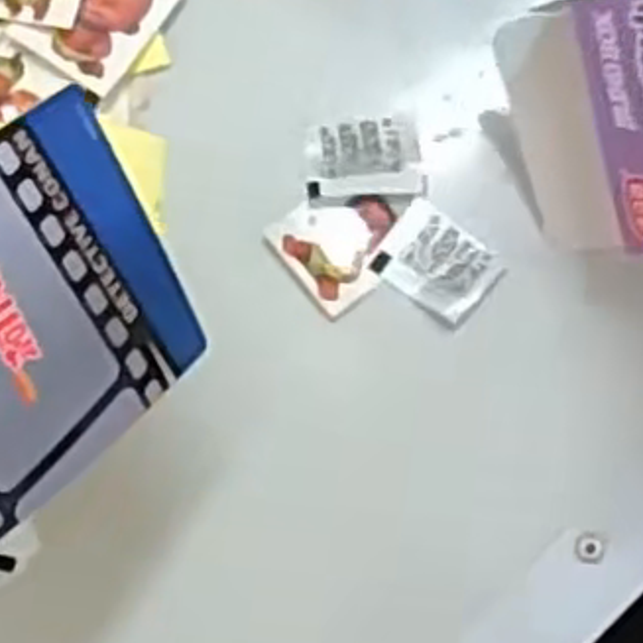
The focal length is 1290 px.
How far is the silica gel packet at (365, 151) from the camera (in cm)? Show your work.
Edges: (306, 157), (422, 157)
Real size ≈ 3.2 cm
Apparent size = 422 − 306 = 116 px
Depth = focal length × real size / apparent size = 1290 × 3.2 / 116 = 35.6 cm
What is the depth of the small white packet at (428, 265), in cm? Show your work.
Edges: (389, 232), (483, 302)
Real size ≈ 3.1 cm
Apparent size = √((483 − 389)² + (302 − 232)²) = 117 px
Depth = focal length × real size / apparent size = 1290 × 3.1 / 117 = 34.2 cm
